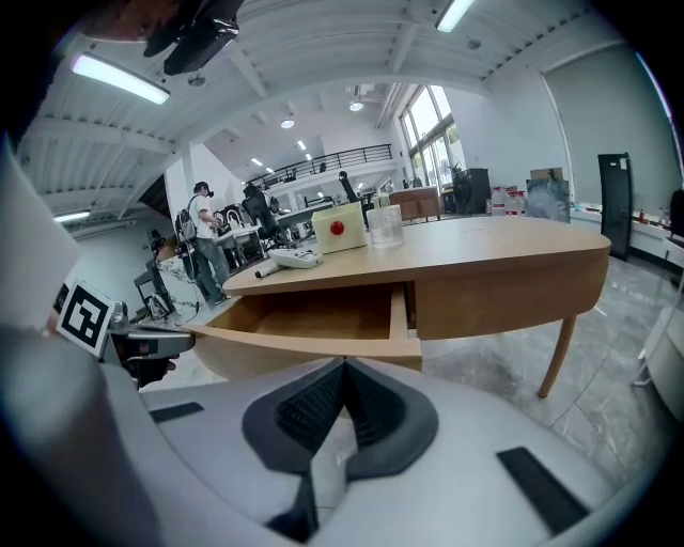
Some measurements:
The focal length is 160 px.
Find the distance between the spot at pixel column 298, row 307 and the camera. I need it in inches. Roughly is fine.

15

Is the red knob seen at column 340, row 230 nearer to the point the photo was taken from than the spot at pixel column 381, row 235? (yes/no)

no

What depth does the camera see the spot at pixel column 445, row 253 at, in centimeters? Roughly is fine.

19

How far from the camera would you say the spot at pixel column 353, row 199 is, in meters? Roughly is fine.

2.71

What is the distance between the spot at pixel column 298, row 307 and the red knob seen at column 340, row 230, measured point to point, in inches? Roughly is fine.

8

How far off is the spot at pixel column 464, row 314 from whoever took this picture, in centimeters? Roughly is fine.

19

